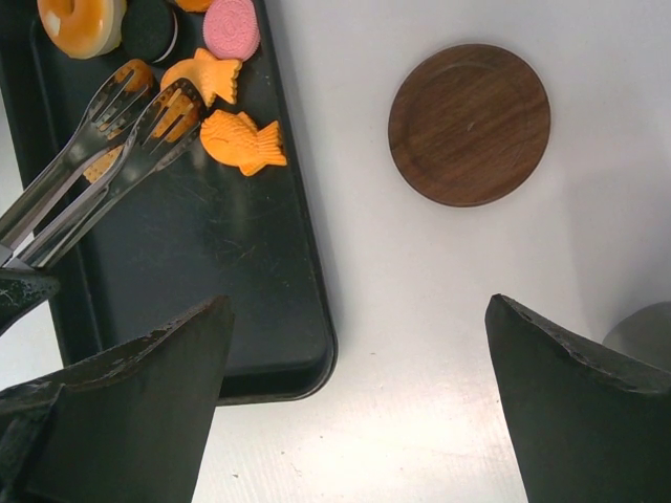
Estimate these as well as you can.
In a top-bottom mirrored copy of this photo, which side shows the orange doughnut, right or left?
left
Was the camera aimed too far left to have the orange doughnut centred?
no
